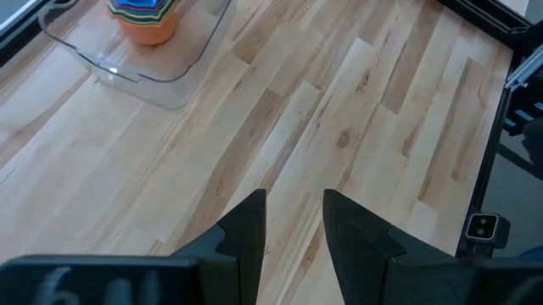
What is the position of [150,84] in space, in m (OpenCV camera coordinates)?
(-0.184, -0.106, 0.411)

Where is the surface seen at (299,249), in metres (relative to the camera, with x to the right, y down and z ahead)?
(0.037, 0.137, 0.397)

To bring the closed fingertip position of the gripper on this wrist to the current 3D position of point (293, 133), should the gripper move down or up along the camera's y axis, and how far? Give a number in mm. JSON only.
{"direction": "up", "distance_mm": 53}

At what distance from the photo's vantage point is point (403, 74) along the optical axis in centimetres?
51.6

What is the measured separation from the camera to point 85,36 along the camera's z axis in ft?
1.34

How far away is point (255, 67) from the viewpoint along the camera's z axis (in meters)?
0.46

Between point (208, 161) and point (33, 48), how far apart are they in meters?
0.30

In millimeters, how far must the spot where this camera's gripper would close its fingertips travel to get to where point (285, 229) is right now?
304

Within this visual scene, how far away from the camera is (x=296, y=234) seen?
40.2cm

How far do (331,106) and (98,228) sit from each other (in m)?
0.39

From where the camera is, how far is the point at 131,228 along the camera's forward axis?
0.36 metres

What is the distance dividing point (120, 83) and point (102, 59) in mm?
46

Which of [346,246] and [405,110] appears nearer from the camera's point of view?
[346,246]

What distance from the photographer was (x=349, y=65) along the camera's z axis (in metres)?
0.49

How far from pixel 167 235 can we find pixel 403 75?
488mm

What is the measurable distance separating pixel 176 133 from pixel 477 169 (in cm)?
52.8

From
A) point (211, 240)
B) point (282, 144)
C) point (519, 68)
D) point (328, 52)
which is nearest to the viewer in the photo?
point (211, 240)

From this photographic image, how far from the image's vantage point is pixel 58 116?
1.226ft

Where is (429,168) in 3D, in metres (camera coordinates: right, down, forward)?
(0.273, 0.023, 0.477)

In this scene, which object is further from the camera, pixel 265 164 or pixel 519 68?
pixel 519 68

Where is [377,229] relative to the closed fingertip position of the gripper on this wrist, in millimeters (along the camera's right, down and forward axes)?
(18, 1, -37)

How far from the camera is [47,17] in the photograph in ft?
1.32

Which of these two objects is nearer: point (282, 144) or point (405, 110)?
point (282, 144)

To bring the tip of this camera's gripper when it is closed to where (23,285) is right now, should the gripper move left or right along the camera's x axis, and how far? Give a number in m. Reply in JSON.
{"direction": "left", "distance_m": 0.043}

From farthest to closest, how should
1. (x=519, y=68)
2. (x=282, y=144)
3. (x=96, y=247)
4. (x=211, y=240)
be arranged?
(x=519, y=68) → (x=282, y=144) → (x=96, y=247) → (x=211, y=240)

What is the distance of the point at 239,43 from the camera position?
46.0 cm

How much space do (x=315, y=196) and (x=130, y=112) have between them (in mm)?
300
